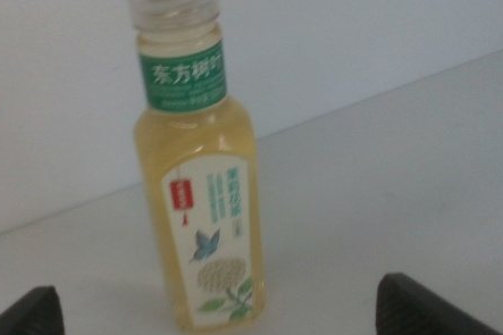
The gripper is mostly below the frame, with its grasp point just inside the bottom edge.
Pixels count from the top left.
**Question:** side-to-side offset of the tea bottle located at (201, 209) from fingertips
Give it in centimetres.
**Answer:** left: 0.6cm

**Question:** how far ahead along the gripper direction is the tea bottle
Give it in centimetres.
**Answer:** 14.3cm

